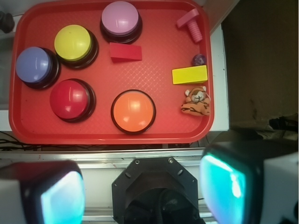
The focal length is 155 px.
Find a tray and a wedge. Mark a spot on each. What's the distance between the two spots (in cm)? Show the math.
Tray: pixel (112, 133), depth ≈ 30.4 cm
Wedge: pixel (190, 75), depth ≈ 29.8 cm
Gap across the image ≈ 18.9 cm
Depth gap = 30.4 − 29.8 = 0.6 cm
Straight-line distance = √(gap across the image² + depth gap²) = √(18.9² + 0.6²) = 18.9 cm
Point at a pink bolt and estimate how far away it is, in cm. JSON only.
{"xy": [191, 24], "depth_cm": 30.2}
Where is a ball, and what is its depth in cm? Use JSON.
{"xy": [199, 60], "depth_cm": 29.4}
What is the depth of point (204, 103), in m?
0.284
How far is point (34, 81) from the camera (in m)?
0.277
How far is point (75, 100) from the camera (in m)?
0.274
